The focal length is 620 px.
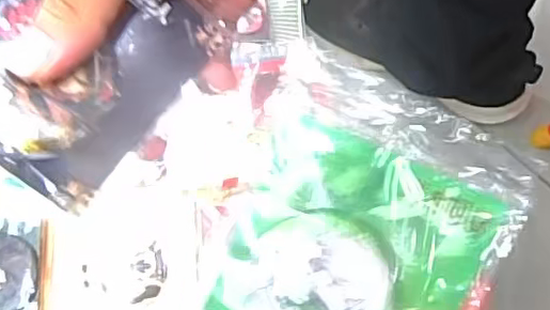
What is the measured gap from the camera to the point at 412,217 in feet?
0.73

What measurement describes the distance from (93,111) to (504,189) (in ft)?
0.48

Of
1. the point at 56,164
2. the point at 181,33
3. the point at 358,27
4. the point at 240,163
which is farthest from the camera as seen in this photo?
the point at 358,27

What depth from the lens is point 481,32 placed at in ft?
1.95

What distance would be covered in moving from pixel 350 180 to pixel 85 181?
0.311 ft

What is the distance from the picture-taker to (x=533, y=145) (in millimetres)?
720

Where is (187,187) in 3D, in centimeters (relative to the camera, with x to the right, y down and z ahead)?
(-6.1, 2.3, 43.0)

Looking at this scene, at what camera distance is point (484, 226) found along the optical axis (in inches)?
8.61

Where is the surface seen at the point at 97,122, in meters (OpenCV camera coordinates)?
(-0.061, -0.011, 0.215)

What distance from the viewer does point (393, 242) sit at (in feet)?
0.74

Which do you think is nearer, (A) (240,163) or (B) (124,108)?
(B) (124,108)

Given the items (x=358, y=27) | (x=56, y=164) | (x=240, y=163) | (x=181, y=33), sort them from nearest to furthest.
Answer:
(x=56, y=164) < (x=181, y=33) < (x=240, y=163) < (x=358, y=27)

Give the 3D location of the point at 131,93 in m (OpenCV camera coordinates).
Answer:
(-0.052, -0.022, 0.225)

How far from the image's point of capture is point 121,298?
411 millimetres

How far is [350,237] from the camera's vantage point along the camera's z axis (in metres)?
0.23

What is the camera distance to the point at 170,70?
0.23m

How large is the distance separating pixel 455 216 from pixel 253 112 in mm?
234

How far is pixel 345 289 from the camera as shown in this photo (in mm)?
225

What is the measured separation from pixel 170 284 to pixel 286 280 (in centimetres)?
20.6

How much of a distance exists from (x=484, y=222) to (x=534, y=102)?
0.58m

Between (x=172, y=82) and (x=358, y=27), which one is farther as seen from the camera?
(x=358, y=27)

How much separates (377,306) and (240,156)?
0.23 meters

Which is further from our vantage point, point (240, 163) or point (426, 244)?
point (240, 163)
